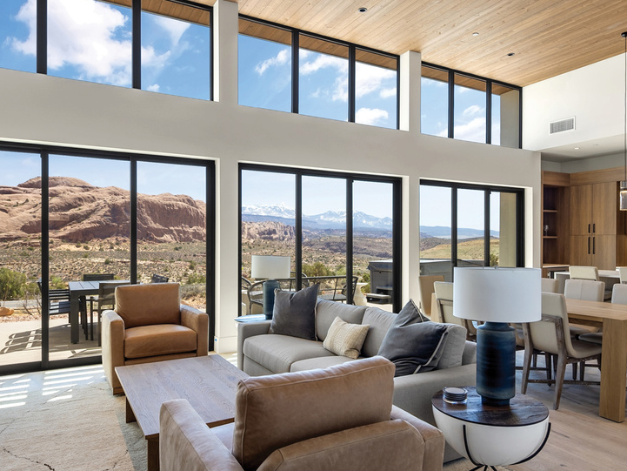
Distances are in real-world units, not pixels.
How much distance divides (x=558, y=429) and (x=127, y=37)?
17.9 ft

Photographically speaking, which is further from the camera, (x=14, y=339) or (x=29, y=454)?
(x=14, y=339)

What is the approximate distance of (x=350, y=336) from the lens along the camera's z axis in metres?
3.33

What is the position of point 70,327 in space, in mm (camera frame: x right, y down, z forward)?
(-2560, 972, 4463)

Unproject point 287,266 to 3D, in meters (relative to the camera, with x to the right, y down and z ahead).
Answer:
(-0.28, 0.33, 4.64)

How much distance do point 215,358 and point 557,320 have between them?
8.83 feet

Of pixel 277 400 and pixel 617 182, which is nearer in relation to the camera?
pixel 277 400

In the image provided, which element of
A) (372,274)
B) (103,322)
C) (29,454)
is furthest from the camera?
(372,274)

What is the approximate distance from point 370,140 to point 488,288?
445cm

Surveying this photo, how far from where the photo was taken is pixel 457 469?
2492mm

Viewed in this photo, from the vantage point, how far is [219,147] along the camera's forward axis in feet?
17.0

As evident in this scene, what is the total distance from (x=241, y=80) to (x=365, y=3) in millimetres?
1666

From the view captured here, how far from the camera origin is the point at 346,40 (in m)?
6.30

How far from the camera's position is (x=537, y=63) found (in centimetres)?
717

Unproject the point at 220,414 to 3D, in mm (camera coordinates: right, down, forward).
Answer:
(-499, 957, 2290)

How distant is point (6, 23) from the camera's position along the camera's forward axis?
4.32 meters

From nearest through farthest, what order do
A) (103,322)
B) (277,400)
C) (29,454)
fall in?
(277,400) < (29,454) < (103,322)

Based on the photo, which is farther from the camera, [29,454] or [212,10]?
[212,10]

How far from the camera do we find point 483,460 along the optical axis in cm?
210

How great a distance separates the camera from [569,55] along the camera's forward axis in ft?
22.4

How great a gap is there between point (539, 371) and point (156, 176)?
460 cm

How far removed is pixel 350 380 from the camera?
1.48m

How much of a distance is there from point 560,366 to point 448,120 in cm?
479
